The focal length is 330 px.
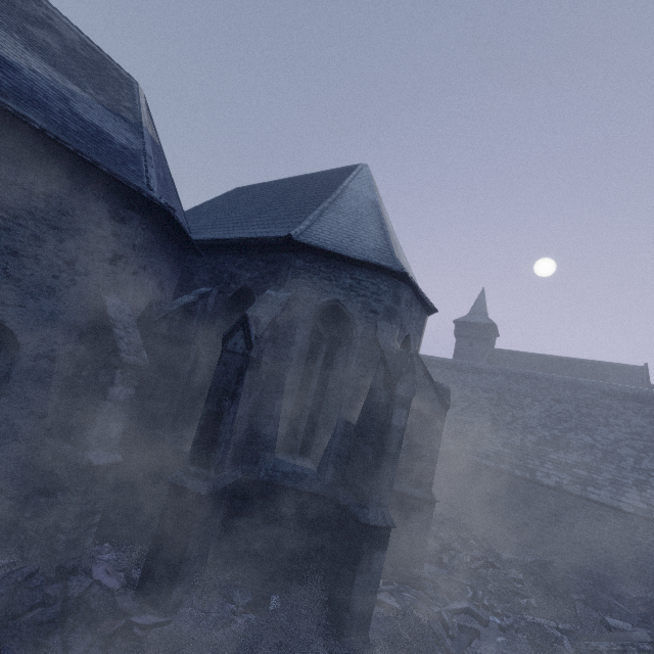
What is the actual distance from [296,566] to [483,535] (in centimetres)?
1008

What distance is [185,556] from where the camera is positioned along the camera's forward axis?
525cm

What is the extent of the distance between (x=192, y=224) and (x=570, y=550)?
66.4 feet

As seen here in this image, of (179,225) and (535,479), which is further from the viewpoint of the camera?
(535,479)

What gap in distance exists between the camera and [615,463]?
15188 millimetres

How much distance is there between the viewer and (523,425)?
18.1m

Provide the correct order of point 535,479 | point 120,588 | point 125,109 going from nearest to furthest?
1. point 120,588
2. point 125,109
3. point 535,479

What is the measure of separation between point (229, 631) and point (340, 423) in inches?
150

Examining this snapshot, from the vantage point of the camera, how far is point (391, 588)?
7.97 metres

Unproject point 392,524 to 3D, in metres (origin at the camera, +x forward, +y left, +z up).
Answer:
(6.11, -1.23, -3.69)

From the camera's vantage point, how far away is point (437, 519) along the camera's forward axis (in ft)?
45.7

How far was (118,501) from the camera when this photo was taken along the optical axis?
24.0 feet

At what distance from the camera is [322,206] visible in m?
8.95

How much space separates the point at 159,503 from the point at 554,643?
9250 mm

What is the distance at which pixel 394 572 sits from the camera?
8.50 metres

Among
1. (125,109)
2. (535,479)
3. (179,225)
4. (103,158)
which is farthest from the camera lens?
(535,479)

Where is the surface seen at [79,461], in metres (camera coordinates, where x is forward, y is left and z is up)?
(5.76, 4.37, -2.37)

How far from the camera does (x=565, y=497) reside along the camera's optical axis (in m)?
14.5

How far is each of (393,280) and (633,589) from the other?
50.0ft

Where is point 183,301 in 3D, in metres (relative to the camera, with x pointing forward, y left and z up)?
(8.17, 3.59, 0.63)

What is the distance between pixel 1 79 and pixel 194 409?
23.0 ft

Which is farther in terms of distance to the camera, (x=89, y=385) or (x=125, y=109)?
(x=125, y=109)
